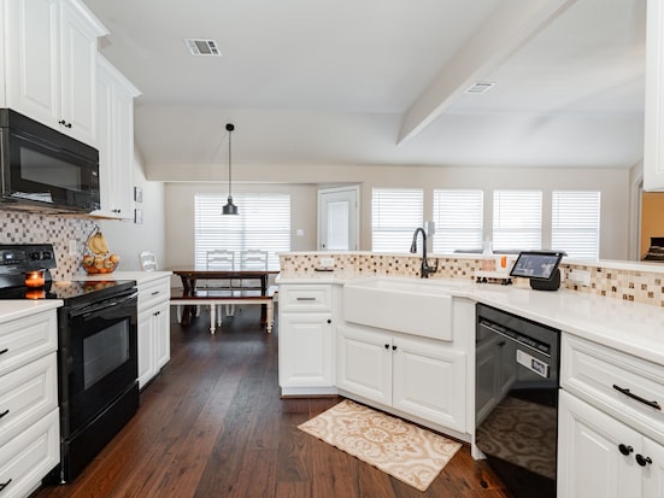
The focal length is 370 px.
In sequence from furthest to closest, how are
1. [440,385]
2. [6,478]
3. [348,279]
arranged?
[348,279] → [440,385] → [6,478]

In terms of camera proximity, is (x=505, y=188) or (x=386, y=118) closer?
(x=386, y=118)

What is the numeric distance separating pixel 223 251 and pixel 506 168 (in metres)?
4.88

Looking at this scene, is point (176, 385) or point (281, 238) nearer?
point (176, 385)

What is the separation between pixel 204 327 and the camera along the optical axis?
4593 millimetres

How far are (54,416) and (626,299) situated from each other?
2.63 meters

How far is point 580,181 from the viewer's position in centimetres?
620

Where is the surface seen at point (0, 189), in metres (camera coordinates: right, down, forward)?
(-1.44, -0.26, 1.52)

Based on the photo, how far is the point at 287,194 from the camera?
6.51 m

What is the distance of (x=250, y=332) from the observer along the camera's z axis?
4.39 m

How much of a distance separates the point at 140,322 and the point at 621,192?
7289mm

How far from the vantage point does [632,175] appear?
20.2 ft

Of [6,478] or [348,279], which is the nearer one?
[6,478]

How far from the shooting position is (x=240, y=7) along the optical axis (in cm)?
243

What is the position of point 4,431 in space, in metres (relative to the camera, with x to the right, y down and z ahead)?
(-1.22, 0.68, 1.32)

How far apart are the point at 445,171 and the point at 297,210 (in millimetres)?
2587

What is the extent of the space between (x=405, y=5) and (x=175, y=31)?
171 centimetres

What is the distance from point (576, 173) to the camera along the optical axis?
6.19 m

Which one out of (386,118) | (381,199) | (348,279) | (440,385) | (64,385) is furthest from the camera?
(381,199)

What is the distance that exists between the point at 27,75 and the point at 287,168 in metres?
4.15

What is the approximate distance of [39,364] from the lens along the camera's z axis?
4.87 ft

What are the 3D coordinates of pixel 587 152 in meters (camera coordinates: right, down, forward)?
(3.87, -1.47, 5.72)

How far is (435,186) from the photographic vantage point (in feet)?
19.8
